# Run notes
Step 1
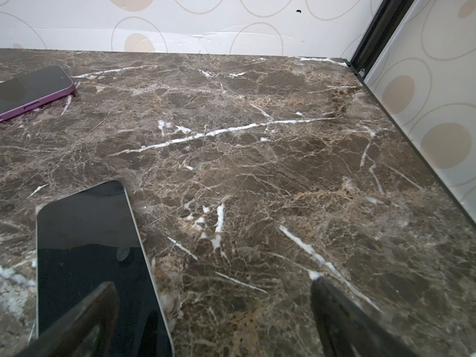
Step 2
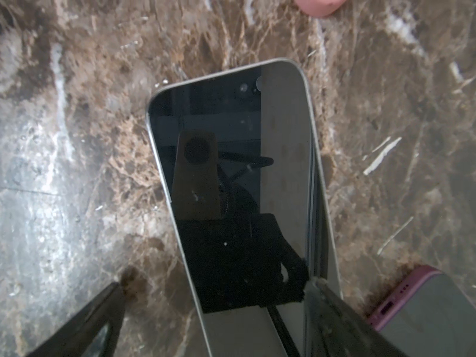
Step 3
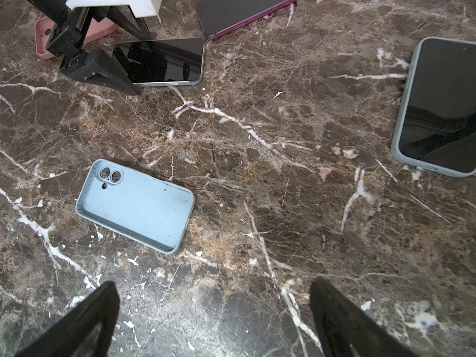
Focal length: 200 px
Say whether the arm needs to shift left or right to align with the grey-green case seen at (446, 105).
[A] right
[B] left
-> A
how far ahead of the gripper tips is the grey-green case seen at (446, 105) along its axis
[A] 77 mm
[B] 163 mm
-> B
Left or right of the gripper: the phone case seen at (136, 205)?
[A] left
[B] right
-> A
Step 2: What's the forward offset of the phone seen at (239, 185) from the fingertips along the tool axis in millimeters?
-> 19 mm.
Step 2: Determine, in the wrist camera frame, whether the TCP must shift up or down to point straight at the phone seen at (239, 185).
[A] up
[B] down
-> A
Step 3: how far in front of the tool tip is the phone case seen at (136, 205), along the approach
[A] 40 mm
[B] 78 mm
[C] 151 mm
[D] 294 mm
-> C
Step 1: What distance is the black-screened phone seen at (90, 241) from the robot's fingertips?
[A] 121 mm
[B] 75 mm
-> A
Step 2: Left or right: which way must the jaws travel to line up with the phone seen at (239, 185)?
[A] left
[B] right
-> B
